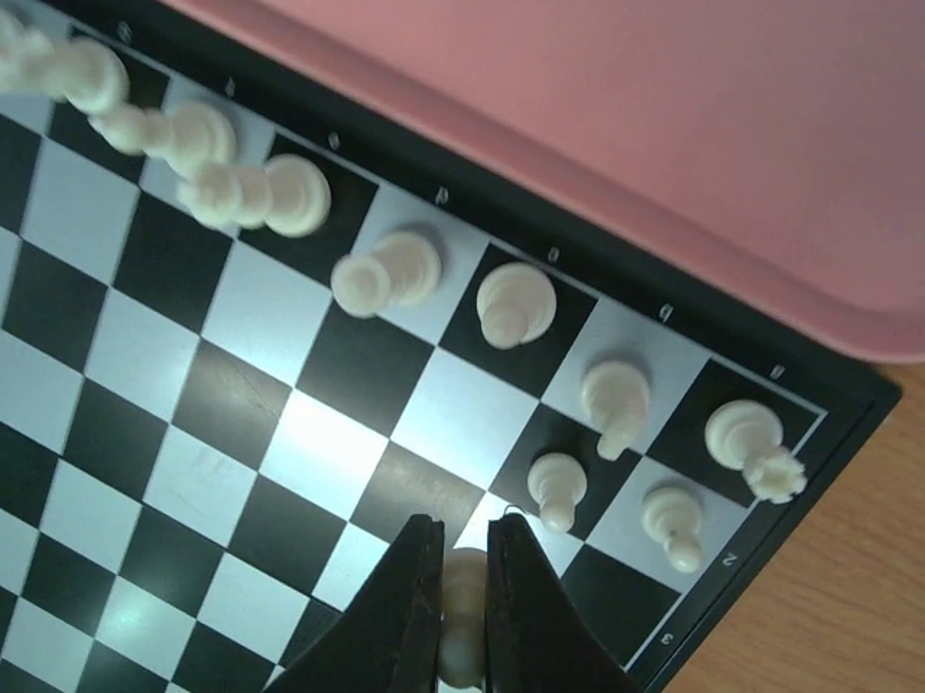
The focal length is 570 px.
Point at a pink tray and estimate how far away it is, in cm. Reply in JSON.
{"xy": [740, 136], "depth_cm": 14.2}
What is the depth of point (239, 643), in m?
0.19
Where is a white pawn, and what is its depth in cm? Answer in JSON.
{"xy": [399, 273], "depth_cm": 12.3}
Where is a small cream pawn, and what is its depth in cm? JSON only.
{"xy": [557, 480], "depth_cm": 14.9}
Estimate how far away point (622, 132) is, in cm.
14.6
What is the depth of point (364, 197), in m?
0.15
